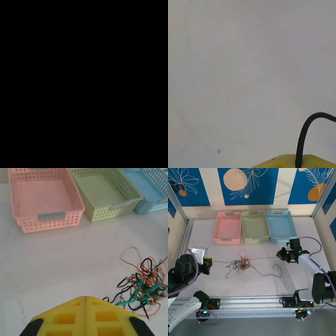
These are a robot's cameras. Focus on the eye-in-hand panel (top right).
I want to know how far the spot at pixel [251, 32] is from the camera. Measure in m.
~0.205 meters

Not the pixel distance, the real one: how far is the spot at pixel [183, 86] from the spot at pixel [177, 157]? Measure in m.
~0.092 meters

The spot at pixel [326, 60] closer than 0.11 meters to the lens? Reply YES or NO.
NO

